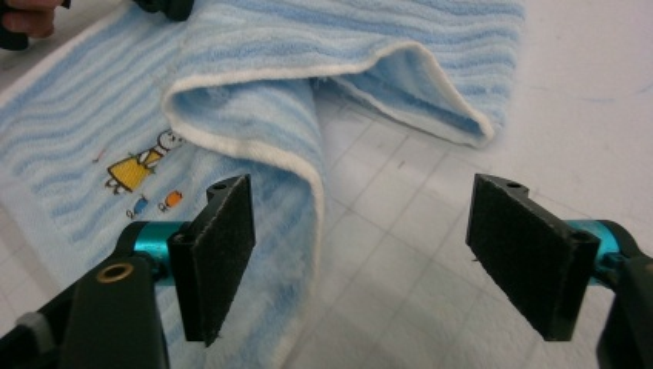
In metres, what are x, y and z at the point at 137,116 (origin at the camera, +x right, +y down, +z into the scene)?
(-0.112, -0.041, 0.198)

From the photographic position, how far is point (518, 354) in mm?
104

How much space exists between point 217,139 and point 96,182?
99 mm

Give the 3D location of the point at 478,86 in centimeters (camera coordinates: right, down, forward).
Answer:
(7.7, -5.0, 17.0)

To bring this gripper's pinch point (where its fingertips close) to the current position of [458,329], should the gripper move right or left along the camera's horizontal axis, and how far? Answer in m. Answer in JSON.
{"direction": "right", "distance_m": 0.035}

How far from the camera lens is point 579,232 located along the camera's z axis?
6.6cm

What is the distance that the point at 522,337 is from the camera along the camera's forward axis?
106 mm

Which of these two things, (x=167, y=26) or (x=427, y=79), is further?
(x=167, y=26)

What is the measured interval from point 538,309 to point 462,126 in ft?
0.335

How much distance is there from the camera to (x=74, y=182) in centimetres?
17.6

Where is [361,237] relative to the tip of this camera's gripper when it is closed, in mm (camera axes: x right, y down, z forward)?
(5, 15, 22)

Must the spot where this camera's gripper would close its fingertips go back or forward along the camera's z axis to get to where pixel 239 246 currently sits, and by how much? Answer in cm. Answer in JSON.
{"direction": "back", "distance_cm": 2.5}

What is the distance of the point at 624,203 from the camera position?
126 mm

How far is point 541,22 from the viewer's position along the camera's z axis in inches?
7.48

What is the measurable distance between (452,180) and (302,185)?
6.4 centimetres

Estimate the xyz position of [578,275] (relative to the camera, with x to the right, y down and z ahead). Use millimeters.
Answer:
(49, 18, 65)

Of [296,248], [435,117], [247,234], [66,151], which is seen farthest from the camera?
[66,151]

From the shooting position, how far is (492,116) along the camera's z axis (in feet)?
0.520

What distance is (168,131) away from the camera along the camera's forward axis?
0.611 feet

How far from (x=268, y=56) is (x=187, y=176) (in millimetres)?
71

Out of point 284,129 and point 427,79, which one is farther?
point 427,79

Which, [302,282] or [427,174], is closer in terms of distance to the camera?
[302,282]

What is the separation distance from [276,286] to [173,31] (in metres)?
0.212

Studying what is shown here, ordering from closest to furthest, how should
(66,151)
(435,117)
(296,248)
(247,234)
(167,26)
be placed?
(247,234), (296,248), (435,117), (66,151), (167,26)

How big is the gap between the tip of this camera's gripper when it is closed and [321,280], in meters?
0.035

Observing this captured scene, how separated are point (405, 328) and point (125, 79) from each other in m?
0.227

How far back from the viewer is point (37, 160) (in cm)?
19.0
